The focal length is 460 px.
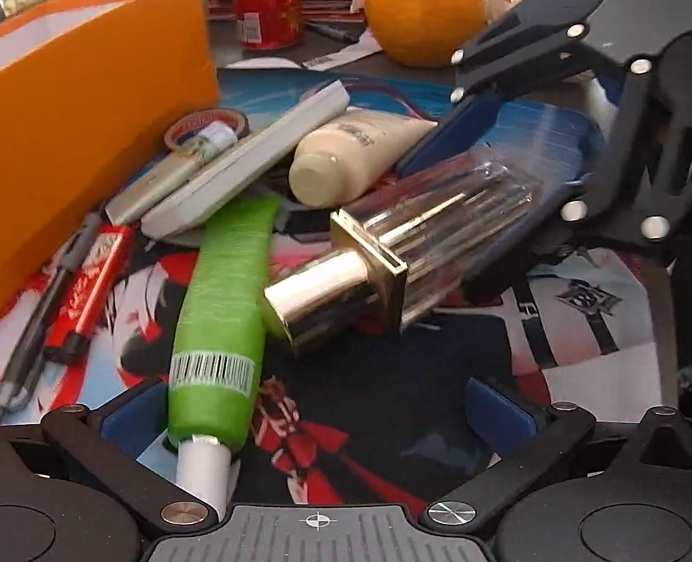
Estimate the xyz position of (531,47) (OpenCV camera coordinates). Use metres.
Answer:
(0.080, -0.097, 0.163)

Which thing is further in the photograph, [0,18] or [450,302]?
[0,18]

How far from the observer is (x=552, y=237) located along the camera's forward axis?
0.442ft

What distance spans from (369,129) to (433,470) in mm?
159

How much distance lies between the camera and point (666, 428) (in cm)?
7.4

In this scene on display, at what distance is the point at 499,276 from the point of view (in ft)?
0.477

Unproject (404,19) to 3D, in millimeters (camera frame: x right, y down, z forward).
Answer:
(47, -199, 306)

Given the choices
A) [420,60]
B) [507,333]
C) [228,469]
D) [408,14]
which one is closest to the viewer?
[228,469]

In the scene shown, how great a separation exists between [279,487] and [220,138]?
0.578 ft

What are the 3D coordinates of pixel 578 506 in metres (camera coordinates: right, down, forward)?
(0.034, 0.033, 0.055)

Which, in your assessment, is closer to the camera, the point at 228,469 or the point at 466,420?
the point at 228,469

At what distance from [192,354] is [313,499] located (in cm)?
6.2

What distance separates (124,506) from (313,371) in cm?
10.7

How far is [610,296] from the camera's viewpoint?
0.601ft

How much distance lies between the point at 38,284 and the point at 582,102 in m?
0.400

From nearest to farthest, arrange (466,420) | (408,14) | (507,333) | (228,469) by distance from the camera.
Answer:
1. (228,469)
2. (466,420)
3. (507,333)
4. (408,14)

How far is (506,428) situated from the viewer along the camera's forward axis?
115 millimetres

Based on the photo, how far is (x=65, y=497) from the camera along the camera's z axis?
0.053 meters

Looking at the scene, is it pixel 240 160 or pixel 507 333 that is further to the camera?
pixel 240 160

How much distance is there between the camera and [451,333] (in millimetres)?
174

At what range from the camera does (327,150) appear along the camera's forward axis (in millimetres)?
205

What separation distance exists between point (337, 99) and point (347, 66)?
5.66 inches

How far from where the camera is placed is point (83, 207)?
21.8 centimetres
